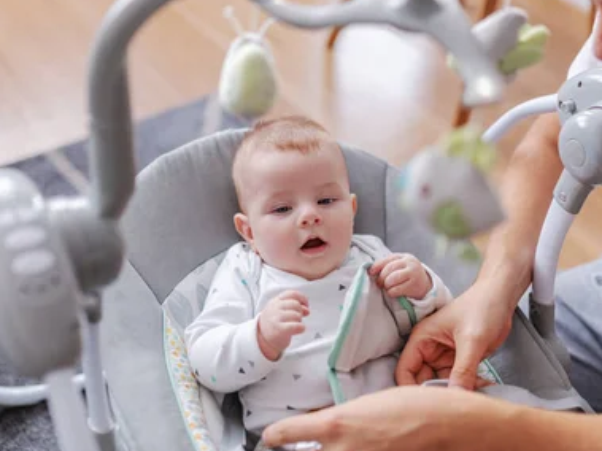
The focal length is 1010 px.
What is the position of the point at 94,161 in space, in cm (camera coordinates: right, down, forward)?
(-15, -5, 73)

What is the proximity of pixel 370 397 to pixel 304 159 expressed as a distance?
0.45 meters

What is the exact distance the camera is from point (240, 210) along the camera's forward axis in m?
1.44

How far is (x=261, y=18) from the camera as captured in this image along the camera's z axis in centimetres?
274

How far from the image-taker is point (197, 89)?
2.45 m

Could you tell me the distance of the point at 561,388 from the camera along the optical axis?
118 centimetres

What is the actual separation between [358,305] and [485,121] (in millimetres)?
1185

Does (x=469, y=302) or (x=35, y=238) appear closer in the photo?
(x=35, y=238)

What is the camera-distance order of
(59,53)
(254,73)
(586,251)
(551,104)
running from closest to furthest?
(254,73) → (551,104) → (586,251) → (59,53)

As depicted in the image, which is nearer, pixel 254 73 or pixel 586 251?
pixel 254 73

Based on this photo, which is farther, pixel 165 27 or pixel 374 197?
pixel 165 27

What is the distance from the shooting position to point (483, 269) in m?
1.24

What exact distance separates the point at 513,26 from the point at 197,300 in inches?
28.5

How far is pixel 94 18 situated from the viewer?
104 inches

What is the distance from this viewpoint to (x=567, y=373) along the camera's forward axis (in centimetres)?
132

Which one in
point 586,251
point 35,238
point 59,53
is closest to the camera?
point 35,238

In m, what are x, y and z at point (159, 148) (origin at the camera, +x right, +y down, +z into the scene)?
(-0.31, -0.17, 2.23)

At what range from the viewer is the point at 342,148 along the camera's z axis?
1449 millimetres

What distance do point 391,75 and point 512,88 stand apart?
0.30m

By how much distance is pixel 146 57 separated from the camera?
2.54m

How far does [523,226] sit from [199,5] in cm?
171

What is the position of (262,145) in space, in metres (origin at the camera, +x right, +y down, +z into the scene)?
(-0.05, -0.11, 1.35)
